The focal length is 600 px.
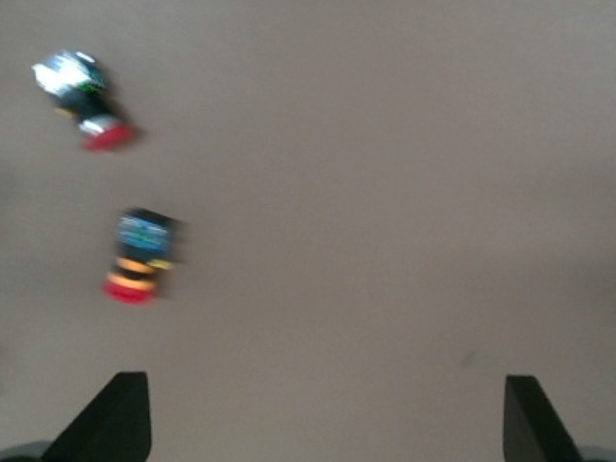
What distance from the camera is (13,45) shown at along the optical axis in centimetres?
51.5

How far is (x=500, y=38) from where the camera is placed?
1.554 feet

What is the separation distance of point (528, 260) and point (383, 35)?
0.231 meters

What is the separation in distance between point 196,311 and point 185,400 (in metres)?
0.087

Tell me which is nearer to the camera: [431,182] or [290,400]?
[431,182]

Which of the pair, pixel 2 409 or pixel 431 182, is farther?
pixel 2 409

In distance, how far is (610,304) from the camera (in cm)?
51.9

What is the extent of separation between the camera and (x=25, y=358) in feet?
1.913

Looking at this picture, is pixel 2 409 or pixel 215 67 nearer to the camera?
pixel 215 67

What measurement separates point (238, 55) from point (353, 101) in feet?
0.338

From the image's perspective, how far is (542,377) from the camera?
0.540 m

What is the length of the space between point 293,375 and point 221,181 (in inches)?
7.38

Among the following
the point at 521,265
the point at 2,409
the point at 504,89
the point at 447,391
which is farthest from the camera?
the point at 2,409

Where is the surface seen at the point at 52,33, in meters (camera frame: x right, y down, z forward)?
(-0.212, -0.165, 0.509)

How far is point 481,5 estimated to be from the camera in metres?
0.469

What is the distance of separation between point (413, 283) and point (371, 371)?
0.296 ft

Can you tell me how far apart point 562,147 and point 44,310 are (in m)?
0.479

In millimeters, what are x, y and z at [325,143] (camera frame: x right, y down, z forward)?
(16, -74, 509)

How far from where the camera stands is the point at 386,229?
52.1 centimetres

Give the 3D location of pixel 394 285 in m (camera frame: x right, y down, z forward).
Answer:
(0.077, 0.047, 0.533)

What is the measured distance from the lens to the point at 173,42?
1.644 feet

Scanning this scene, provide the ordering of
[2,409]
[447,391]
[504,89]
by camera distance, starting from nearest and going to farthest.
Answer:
[504,89], [447,391], [2,409]

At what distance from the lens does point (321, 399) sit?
22.24 inches
